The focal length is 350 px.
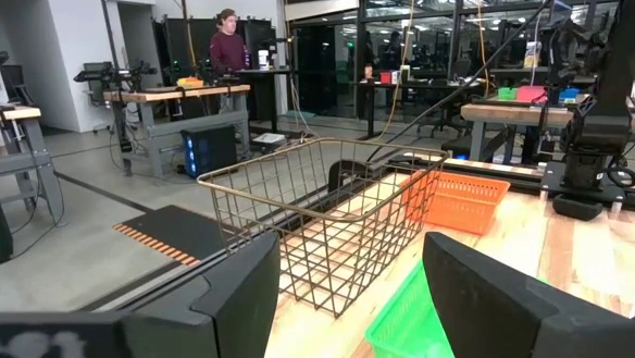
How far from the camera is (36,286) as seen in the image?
1761mm

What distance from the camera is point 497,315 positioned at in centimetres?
6.8

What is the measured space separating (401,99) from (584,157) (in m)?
3.637

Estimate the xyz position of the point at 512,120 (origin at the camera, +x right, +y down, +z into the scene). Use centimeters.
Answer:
(77.4, -23.3, 138.0)

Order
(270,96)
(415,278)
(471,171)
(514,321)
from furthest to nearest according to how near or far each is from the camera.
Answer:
(270,96) → (471,171) → (415,278) → (514,321)

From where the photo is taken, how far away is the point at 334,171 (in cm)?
74.3

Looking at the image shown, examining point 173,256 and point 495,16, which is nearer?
point 173,256

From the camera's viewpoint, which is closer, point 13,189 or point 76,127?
point 13,189

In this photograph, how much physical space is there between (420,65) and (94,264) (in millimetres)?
3831

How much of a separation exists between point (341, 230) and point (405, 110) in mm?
3841

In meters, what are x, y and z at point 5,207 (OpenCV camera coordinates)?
(-2.464, 0.224, 2.791)

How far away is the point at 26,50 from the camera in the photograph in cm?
458.6

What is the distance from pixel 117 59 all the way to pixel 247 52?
80.23 inches

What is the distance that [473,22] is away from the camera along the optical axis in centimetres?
360.0

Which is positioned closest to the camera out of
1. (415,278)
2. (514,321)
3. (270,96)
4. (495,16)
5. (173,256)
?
(514,321)

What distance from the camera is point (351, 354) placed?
311mm

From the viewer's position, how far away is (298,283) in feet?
1.359

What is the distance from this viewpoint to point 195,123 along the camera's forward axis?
10.950 ft

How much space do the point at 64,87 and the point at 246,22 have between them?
101.43 inches

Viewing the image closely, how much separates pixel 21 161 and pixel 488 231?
2.512 m

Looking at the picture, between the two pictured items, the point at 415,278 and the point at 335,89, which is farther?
the point at 335,89

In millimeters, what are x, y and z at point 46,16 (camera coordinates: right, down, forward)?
(-3196, -1908, 4199)

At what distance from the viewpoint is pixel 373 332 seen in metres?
0.258
